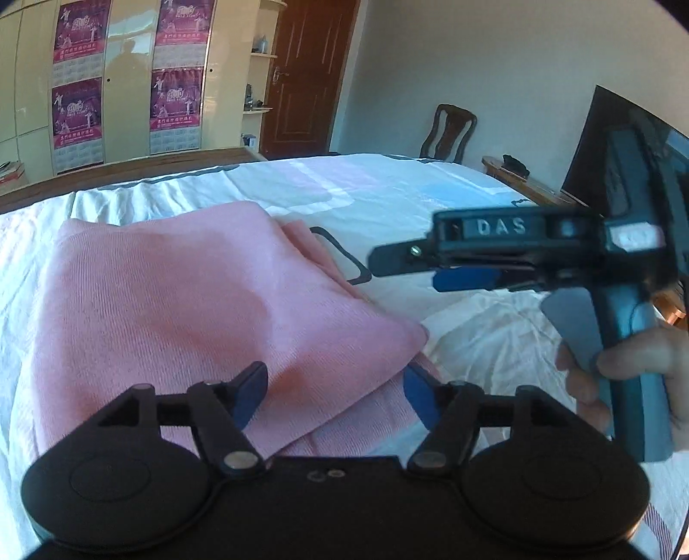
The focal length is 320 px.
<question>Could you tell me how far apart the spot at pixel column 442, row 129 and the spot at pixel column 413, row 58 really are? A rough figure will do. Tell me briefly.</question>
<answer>~0.8 m</answer>
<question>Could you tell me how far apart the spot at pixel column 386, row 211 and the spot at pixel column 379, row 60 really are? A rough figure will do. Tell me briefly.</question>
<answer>~3.1 m</answer>
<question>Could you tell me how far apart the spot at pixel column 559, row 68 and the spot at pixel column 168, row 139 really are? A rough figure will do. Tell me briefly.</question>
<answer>~2.8 m</answer>
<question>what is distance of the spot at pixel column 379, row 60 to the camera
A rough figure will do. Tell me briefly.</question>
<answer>Roughly 2.5 m from the viewpoint.</answer>
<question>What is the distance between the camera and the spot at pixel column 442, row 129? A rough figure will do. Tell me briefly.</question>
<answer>About 2.3 m.</answer>
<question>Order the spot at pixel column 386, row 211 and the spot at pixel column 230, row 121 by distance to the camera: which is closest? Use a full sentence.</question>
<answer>The nearer one is the spot at pixel column 386, row 211.</answer>
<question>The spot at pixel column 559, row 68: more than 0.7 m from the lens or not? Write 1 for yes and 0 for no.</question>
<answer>1</answer>
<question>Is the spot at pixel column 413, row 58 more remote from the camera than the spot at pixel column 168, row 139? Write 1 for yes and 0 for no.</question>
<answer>1</answer>
